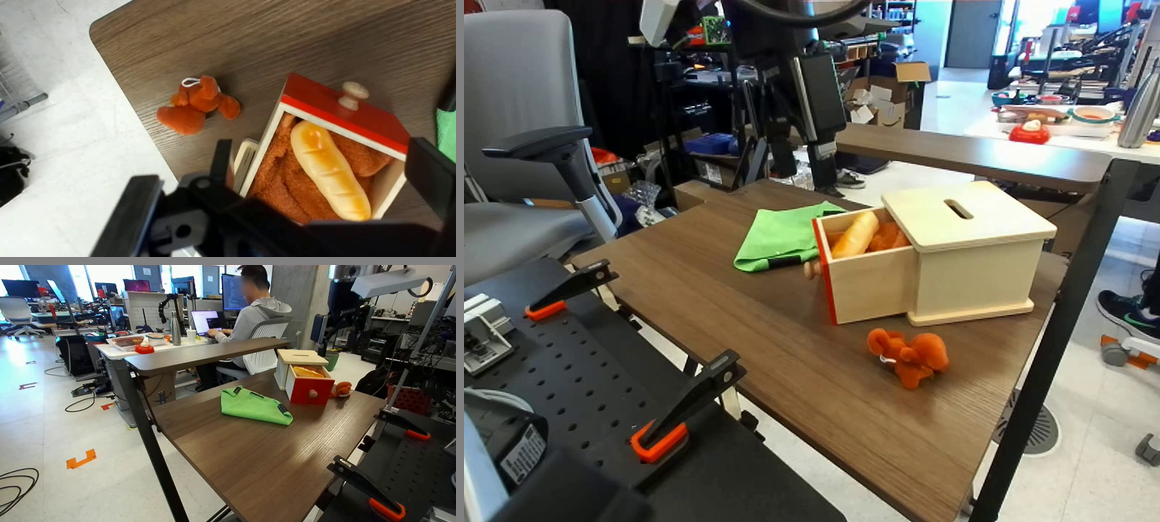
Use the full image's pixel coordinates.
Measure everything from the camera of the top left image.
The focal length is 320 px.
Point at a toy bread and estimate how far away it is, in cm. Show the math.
Location: (330, 169)
Edges: (314, 183), (348, 162)
Size in pixels = √((348 − 314)² + (183 − 162)²) = 40 px
Physical size ≈ 3.1 cm
Distance from the camera = focal length × physical size ÷ size in pixels = 320 × 3.1 ÷ 40 = 24.8 cm
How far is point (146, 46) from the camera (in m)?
0.34
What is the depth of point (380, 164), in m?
0.26
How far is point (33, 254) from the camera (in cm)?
172.3
